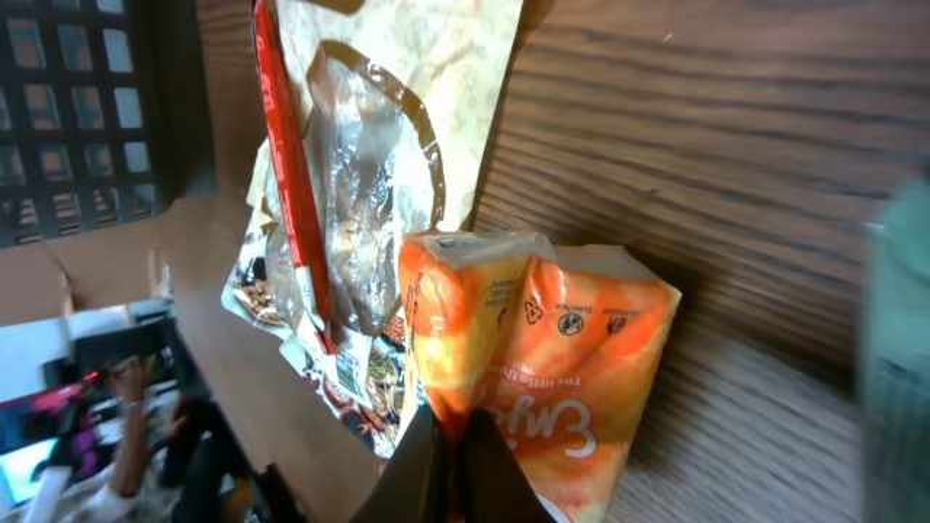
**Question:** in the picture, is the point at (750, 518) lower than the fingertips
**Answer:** Yes

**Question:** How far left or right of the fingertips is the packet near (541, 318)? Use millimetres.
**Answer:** 15 mm right

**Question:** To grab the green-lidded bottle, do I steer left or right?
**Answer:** Right

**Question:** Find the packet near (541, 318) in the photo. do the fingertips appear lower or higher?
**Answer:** Lower

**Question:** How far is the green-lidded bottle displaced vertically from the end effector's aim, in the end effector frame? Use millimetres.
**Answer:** 38 mm up

